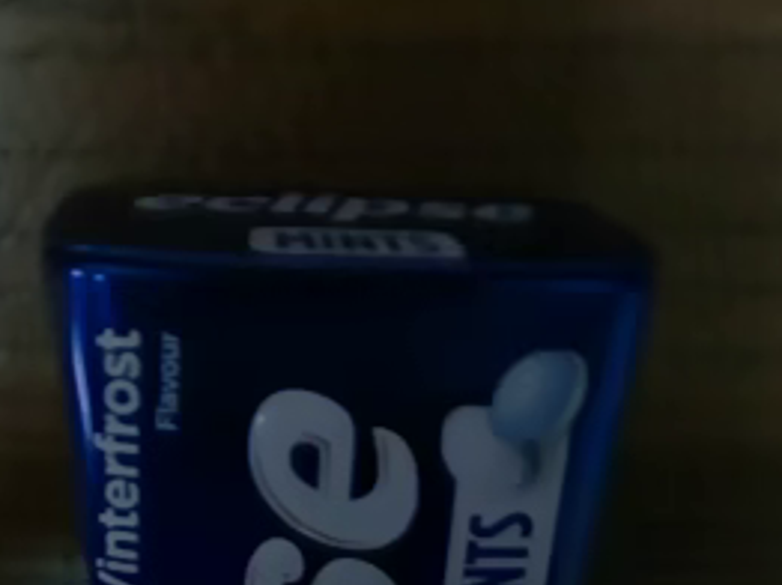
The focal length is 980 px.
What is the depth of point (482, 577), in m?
0.067
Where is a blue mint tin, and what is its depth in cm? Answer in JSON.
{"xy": [341, 473], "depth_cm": 6.5}
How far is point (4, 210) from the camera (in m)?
0.082
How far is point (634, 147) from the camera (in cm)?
8.1
